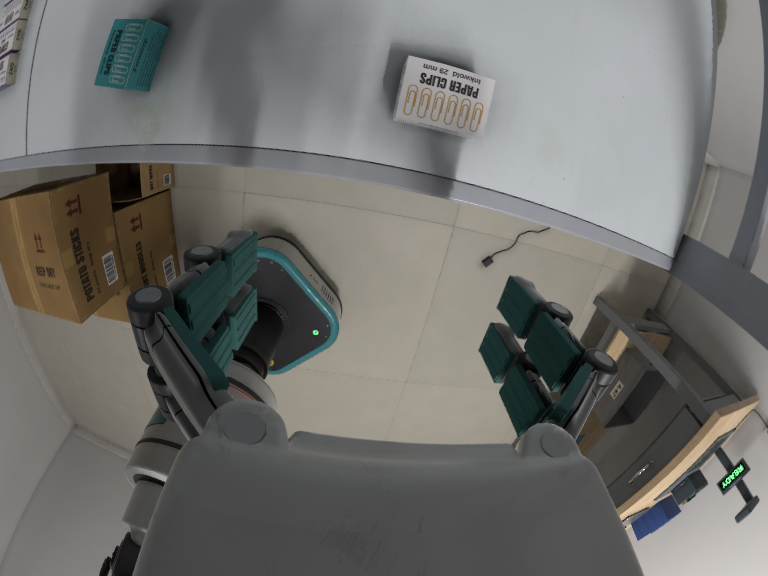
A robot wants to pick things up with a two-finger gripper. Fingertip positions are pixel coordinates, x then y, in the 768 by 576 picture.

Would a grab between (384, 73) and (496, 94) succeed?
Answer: Yes

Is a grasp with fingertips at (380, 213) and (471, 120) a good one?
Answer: No

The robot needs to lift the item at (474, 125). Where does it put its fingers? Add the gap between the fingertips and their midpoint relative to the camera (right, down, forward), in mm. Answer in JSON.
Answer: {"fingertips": [[428, 145], [448, 58]], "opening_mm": 61, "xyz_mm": [35, -117, 169]}

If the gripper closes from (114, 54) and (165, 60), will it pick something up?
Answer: Yes

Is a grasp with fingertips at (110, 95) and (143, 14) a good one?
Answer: Yes

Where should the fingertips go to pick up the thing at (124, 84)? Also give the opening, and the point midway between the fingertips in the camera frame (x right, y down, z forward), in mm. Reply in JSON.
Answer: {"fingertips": [[137, 108], [142, 8]], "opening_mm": 86, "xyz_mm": [-182, -171, 133]}

